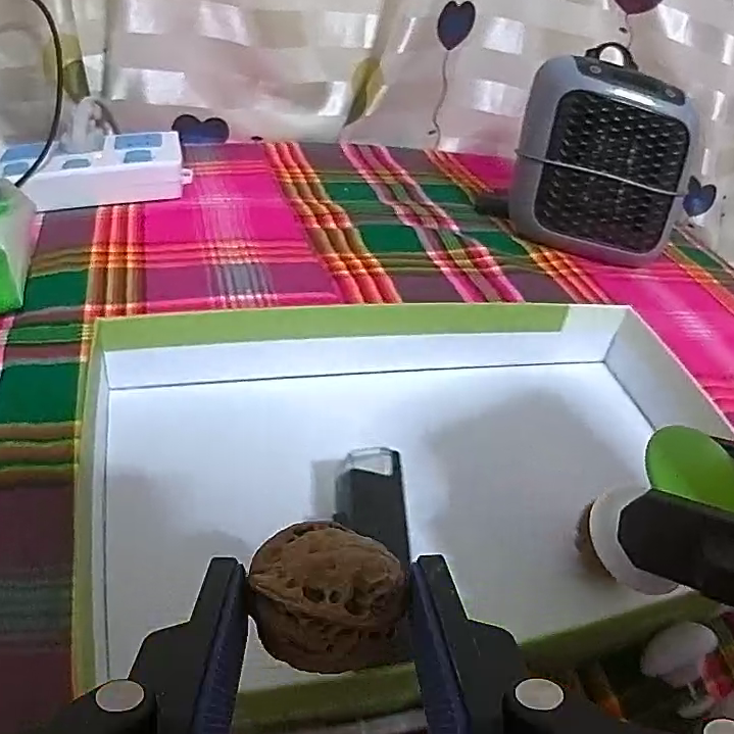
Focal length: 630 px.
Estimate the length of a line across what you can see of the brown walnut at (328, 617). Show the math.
Actual size: about 2.9 cm
Edges: (328, 521), (328, 674)
Apparent size = 674 - 521 = 153 px
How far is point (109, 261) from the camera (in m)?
0.322
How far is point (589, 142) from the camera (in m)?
0.344
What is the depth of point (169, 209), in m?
0.380
